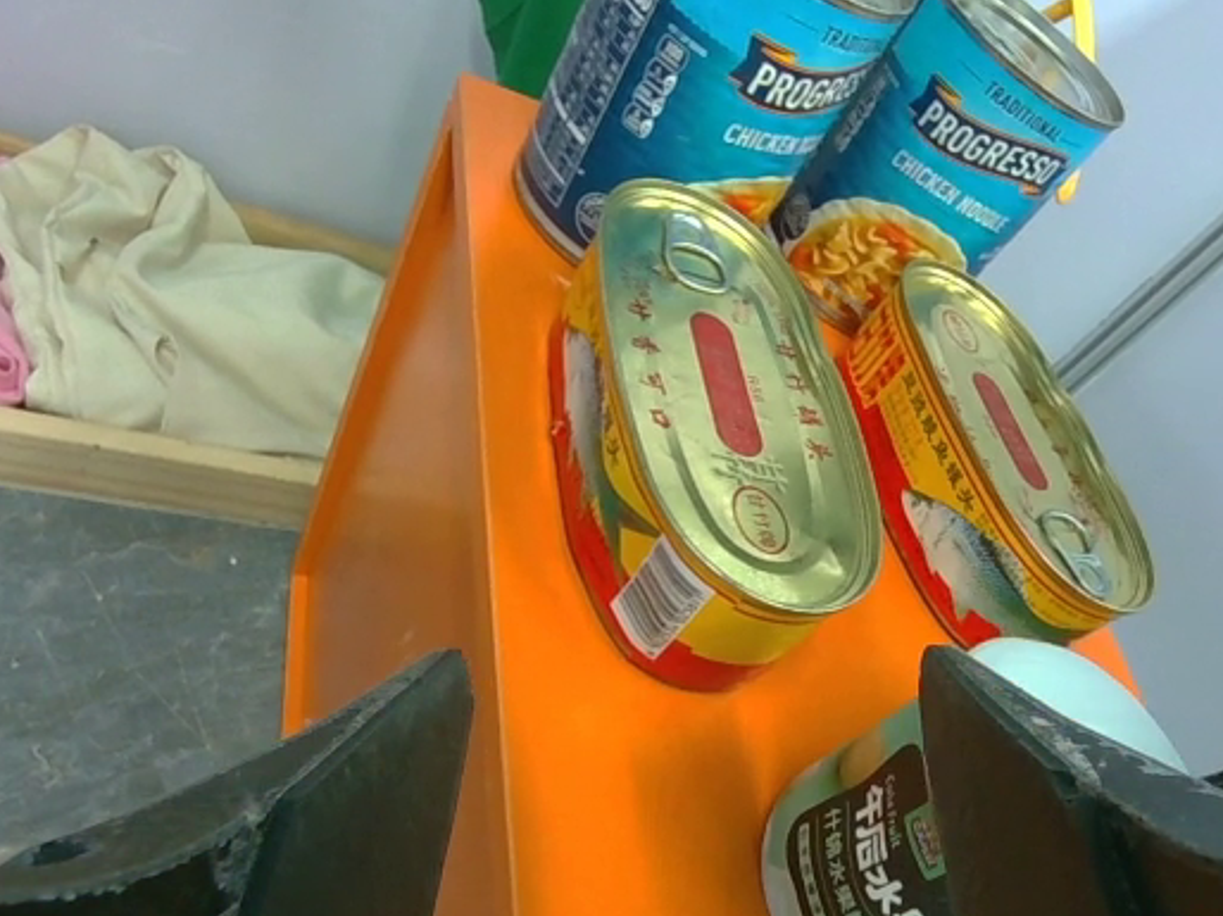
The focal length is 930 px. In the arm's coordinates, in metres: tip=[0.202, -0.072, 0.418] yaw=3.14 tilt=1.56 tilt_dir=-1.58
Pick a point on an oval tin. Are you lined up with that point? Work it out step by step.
Oval tin: at (715, 469)
Spot straight below the gripper: (544, 809)
Gap right in the picture: about 0.020 m
Gap up in the picture: about 0.072 m
Picture right, in the arm's axes = (cos(yaw), sin(yaw)) = (cos(3.14), sin(3.14)) = (-1.000, 0.002)
Picture up, in the arm's axes = (-sin(yaw), cos(yaw)) = (-0.002, -1.000)
Move = gap right * picture right + gap up * picture up = 0.020 * (-1.000, 0.002) + 0.072 * (-0.002, -1.000) = (-0.020, -0.072) m
New position = tip + move = (0.202, -0.072) + (-0.020, -0.072) = (0.182, -0.144) m
Length of the move = sqrt((-0.020)^2 + (-0.072)^2) = 0.075 m
Lined up (within 0.02 m)? 0.075 >= 0.02, so no
